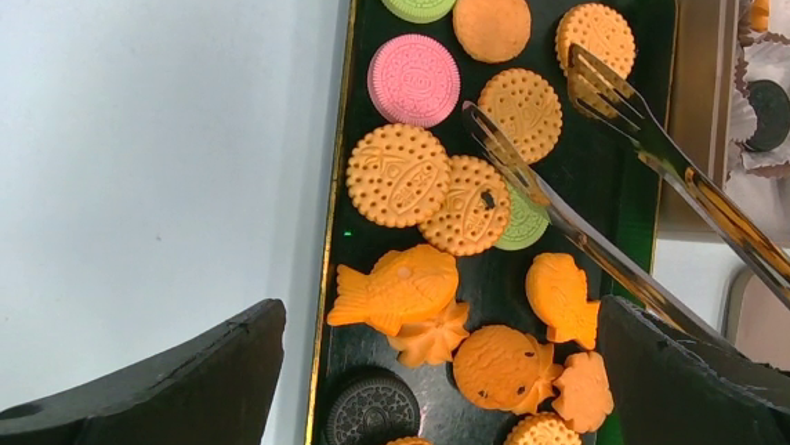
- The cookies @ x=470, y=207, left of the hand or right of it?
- Should be right.
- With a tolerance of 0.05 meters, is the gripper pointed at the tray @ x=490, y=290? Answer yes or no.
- No
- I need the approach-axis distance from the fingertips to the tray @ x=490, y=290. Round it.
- The tray @ x=490, y=290 is 8 centimeters ahead.
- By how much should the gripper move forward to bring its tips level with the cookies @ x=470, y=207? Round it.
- Still 10 centimeters.
